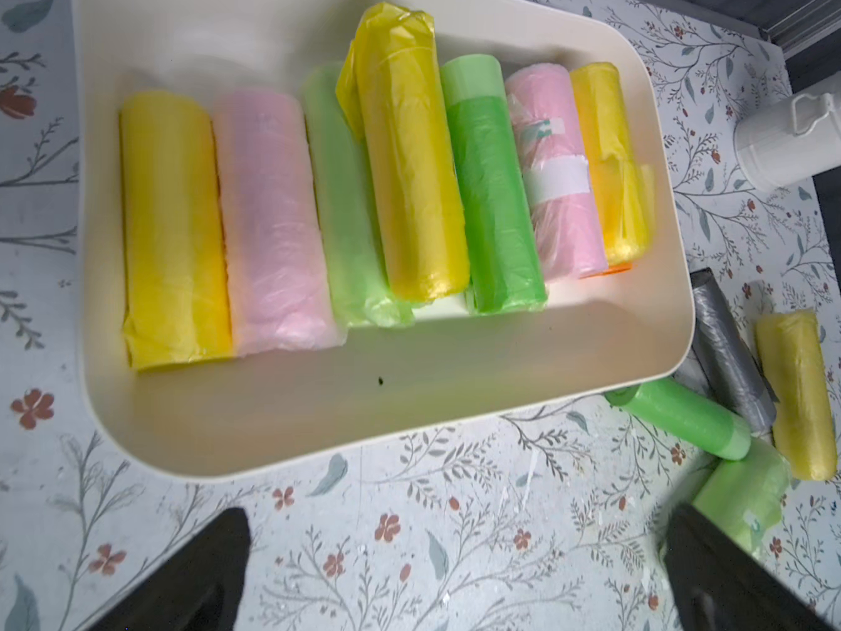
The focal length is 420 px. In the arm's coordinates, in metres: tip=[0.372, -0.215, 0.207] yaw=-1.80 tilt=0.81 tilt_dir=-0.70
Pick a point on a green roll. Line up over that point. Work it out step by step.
Green roll: at (507, 287)
Going straight down, the gripper lands at: (320, 444)
Gap right in the picture ~ 0.084 m
Gap up in the picture ~ 0.083 m
Picture right, in the arm's axes = (cos(yaw), sin(yaw)) = (cos(-1.80), sin(-1.80)) = (-0.227, -0.974)
Picture up, in the arm's axes = (-sin(yaw), cos(yaw)) = (0.974, -0.227)
Move = gap right * picture right + gap up * picture up = 0.084 * (-0.227, -0.974) + 0.083 * (0.974, -0.227) = (0.062, -0.101) m
Goal = tip + move = (0.372, -0.215) + (0.062, -0.101) = (0.434, -0.316) m
Length of the move = sqrt(0.062**2 + (-0.101)**2) = 0.119 m
Lined up already (within 0.02 m)? 0.119 >= 0.02, so no
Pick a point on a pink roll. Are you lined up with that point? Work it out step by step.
Pink roll: at (281, 313)
Going straight down, the gripper lands at: (320, 444)
Gap right in the picture ~ -0.032 m
Gap up in the picture ~ 0.066 m
Picture right, in the arm's axes = (cos(yaw), sin(yaw)) = (cos(-1.80), sin(-1.80)) = (-0.227, -0.974)
Picture up, in the arm's axes = (-sin(yaw), cos(yaw)) = (0.974, -0.227)
Move = gap right * picture right + gap up * picture up = -0.032 * (-0.227, -0.974) + 0.066 * (0.974, -0.227) = (0.072, 0.016) m
Goal = tip + move = (0.372, -0.215) + (0.072, 0.016) = (0.444, -0.199) m
Length of the move = sqrt(0.072**2 + 0.016**2) = 0.074 m
Lined up (within 0.02 m)? 0.074 >= 0.02, so no
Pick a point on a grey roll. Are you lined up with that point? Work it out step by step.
Grey roll: at (741, 387)
Going straight down, the gripper lands at: (320, 444)
Gap right in the picture ~ 0.368 m
Gap up in the picture ~ 0.034 m
Picture right, in the arm's axes = (cos(yaw), sin(yaw)) = (cos(-1.80), sin(-1.80)) = (-0.227, -0.974)
Picture up, in the arm's axes = (-sin(yaw), cos(yaw)) = (0.974, -0.227)
Move = gap right * picture right + gap up * picture up = 0.368 * (-0.227, -0.974) + 0.034 * (0.974, -0.227) = (-0.050, -0.366) m
Goal = tip + move = (0.372, -0.215) + (-0.050, -0.366) = (0.322, -0.581) m
Length of the move = sqrt((-0.050)**2 + (-0.366)**2) = 0.369 m
Lined up (within 0.02 m)? 0.369 >= 0.02, so no
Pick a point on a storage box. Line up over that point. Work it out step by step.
Storage box: at (214, 2)
Going straight down, the gripper lands at: (320, 444)
Gap right in the picture ~ -0.084 m
Gap up in the picture ~ 0.239 m
Picture right, in the arm's axes = (cos(yaw), sin(yaw)) = (cos(-1.80), sin(-1.80)) = (-0.227, -0.974)
Picture up, in the arm's axes = (-sin(yaw), cos(yaw)) = (0.974, -0.227)
Move = gap right * picture right + gap up * picture up = -0.084 * (-0.227, -0.974) + 0.239 * (0.974, -0.227) = (0.252, 0.028) m
Goal = tip + move = (0.372, -0.215) + (0.252, 0.028) = (0.624, -0.187) m
Length of the move = sqrt(0.252**2 + 0.028**2) = 0.254 m
Lined up already (within 0.02 m)? 0.254 >= 0.02, so no
